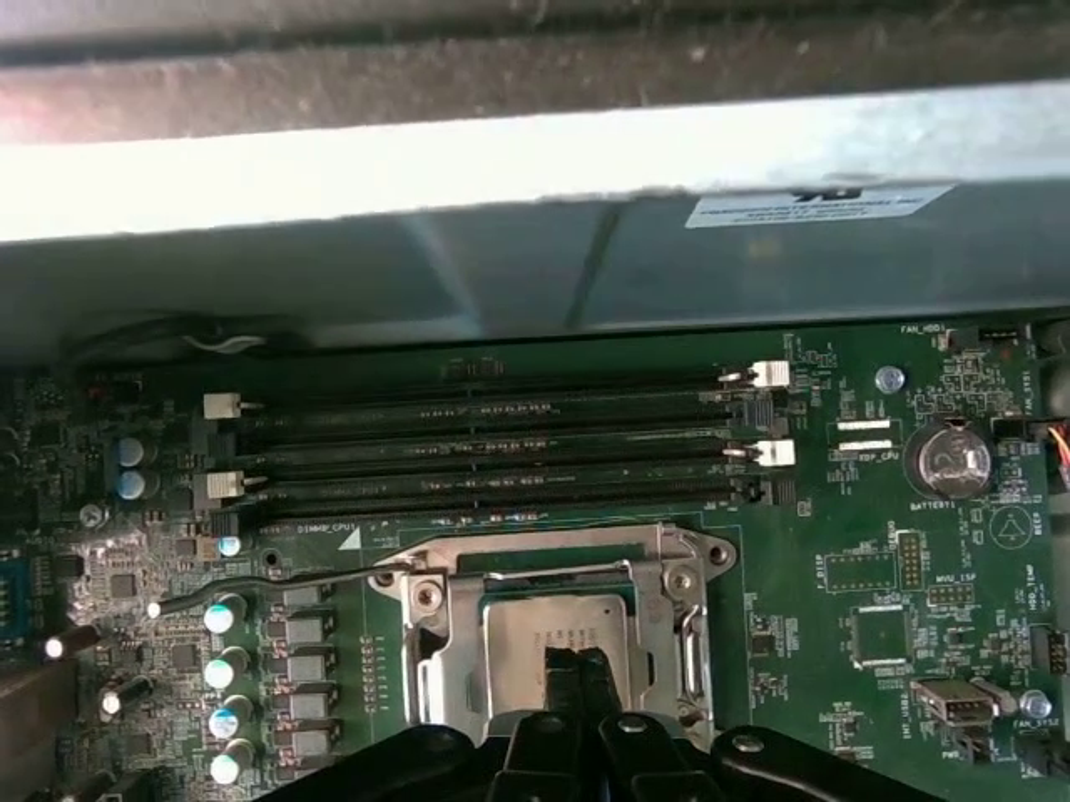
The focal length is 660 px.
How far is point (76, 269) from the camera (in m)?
0.108
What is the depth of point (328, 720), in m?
0.183
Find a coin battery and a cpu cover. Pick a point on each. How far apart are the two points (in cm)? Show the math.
Coin battery: pixel (950, 458), depth ≈ 18.1 cm
Cpu cover: pixel (430, 622), depth ≈ 18.3 cm
Gap in the image plane ≈ 15.1 cm
Depth gap = 18.3 - 18.1 = 0.2 cm
Total distance = sqrt(gap in the image plane^2 + depth gap^2) = sqrt(15.1^2 + 0.2^2) = 15.1 cm
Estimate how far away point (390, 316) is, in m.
0.165
